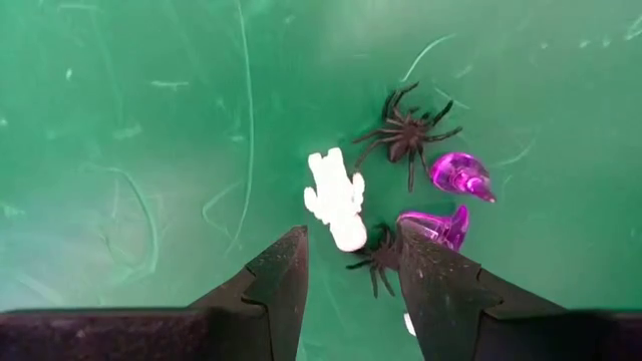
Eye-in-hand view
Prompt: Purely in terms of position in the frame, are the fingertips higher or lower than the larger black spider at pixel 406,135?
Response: lower

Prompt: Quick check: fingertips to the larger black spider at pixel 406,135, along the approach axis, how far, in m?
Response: 0.011 m

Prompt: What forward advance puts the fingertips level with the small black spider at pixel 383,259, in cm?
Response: 1.3 cm

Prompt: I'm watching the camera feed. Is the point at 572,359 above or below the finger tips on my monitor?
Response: below

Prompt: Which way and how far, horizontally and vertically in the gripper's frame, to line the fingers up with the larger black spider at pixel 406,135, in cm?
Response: 1.8 cm right and 3.3 cm up

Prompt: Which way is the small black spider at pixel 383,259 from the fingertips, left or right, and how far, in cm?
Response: 1.3 cm right

